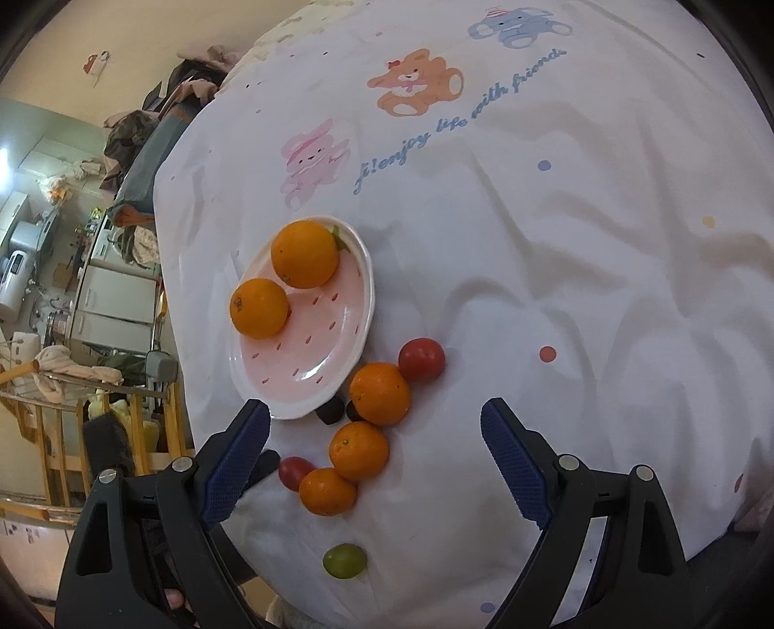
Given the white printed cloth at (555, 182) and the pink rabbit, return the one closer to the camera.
The white printed cloth.
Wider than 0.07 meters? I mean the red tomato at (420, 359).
No.
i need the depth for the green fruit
0.170 meters.
